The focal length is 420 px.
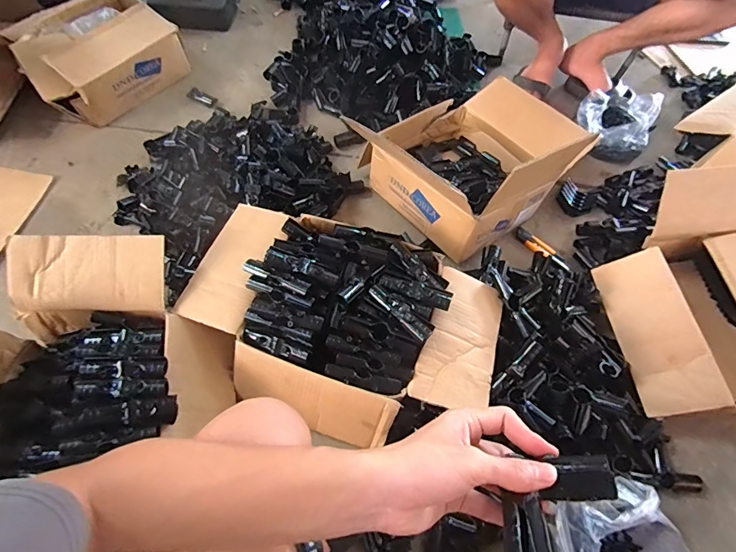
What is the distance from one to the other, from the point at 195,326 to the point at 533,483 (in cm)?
63.6

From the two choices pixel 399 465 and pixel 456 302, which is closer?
pixel 399 465

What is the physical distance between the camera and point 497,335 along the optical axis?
786mm

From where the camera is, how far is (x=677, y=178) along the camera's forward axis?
80.3 cm

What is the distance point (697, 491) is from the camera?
75.5 cm

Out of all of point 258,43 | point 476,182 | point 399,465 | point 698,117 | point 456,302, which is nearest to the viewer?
point 399,465

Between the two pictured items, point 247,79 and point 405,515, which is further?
point 247,79

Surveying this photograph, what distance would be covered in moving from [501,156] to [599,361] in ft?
1.893

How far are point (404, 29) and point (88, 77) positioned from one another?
798 millimetres

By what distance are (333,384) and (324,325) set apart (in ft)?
0.328

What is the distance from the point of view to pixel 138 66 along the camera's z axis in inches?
42.76

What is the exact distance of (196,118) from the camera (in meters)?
1.143

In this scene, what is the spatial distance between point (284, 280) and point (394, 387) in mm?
262

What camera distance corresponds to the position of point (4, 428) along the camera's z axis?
2.289 feet

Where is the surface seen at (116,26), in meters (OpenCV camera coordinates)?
(-0.653, -0.649, 1.086)

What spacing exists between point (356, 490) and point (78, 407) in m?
0.568

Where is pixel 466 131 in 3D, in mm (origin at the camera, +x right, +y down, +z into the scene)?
(259, -379, 1095)

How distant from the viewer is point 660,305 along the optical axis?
809 millimetres

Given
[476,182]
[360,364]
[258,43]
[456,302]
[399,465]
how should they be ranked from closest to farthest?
1. [399,465]
2. [360,364]
3. [456,302]
4. [476,182]
5. [258,43]

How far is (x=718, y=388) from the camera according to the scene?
2.412 ft

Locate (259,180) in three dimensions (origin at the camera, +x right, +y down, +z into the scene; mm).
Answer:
(-244, -213, 937)

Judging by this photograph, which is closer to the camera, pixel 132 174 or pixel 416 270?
pixel 416 270

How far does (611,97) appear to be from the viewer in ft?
3.920
